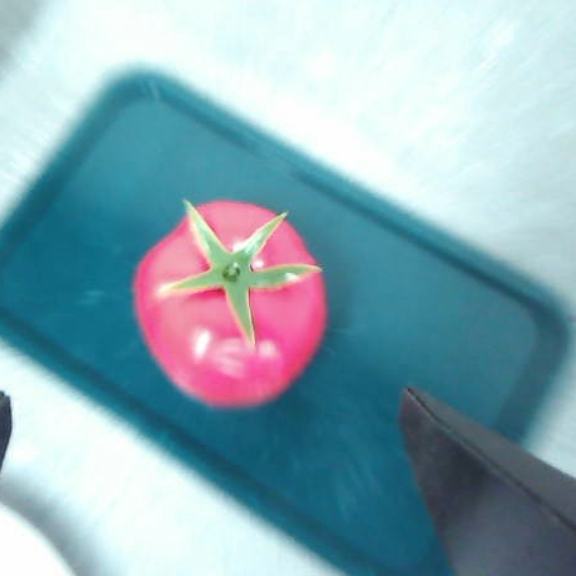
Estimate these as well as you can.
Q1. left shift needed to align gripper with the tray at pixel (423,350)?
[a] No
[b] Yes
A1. a

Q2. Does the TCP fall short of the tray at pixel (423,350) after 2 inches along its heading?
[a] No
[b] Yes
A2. b

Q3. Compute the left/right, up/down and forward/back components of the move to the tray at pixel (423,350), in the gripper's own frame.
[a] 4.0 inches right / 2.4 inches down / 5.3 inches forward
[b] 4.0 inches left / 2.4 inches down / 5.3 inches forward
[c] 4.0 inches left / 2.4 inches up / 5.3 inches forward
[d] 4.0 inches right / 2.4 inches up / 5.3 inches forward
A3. a

